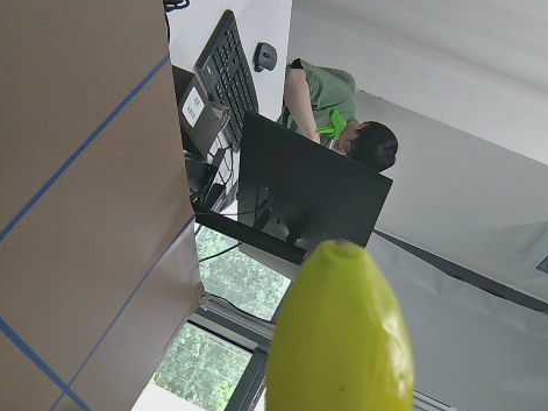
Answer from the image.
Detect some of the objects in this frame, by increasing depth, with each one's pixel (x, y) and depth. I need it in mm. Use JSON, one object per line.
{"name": "black computer monitor", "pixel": [298, 191], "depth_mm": 1142}
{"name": "black keyboard", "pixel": [222, 68], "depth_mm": 1173}
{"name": "black computer mouse", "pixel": [264, 56], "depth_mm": 1382}

